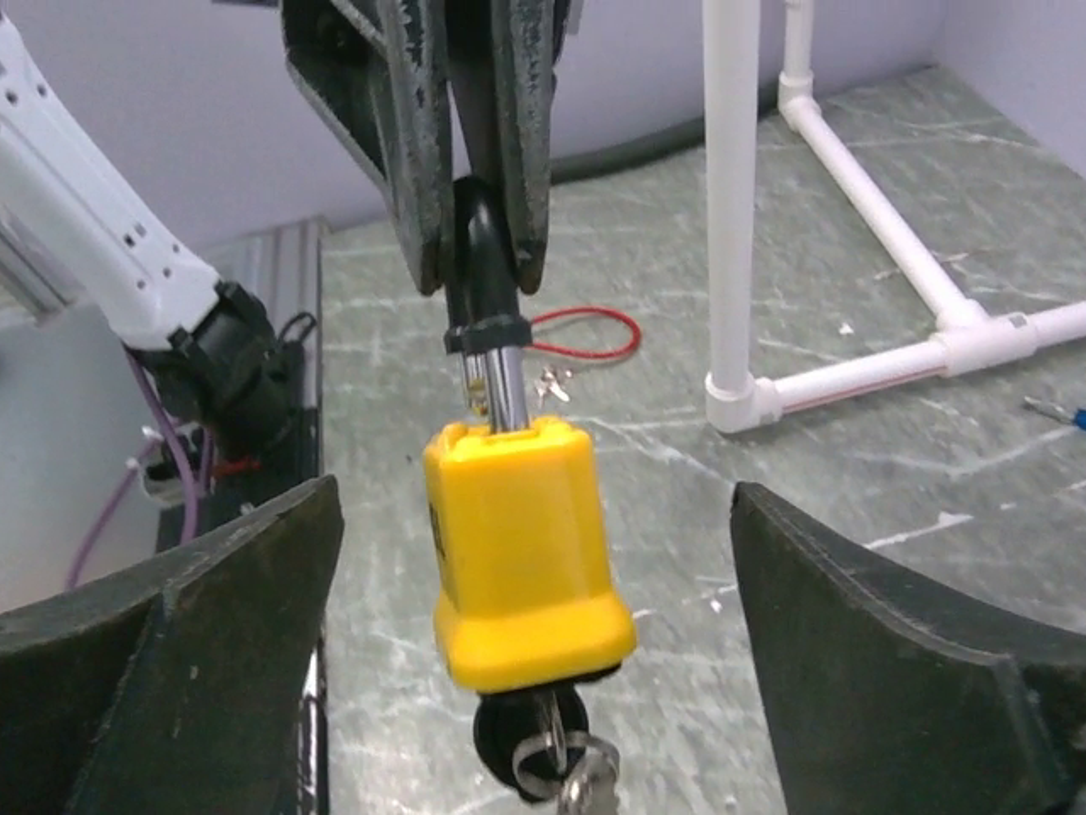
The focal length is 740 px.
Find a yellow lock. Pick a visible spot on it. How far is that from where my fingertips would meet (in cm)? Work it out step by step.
Where the fingertips would meet: at (532, 496), depth ≈ 14.9 cm
Yellow lock: at (530, 612), depth ≈ 10.5 cm
Ahead = object depth - fingertip depth = 10.5 - 14.9 = -4.4 cm
Right of the fingertips ≈ 0.1 cm
Down from the fingertips ≈ 1.1 cm
Total distance = √(ahead² + right² + down²) = √((-4.4)² + 0.1² + 1.1²) = 4.5 cm
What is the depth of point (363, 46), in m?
0.147
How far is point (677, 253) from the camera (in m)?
0.679
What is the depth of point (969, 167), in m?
0.690
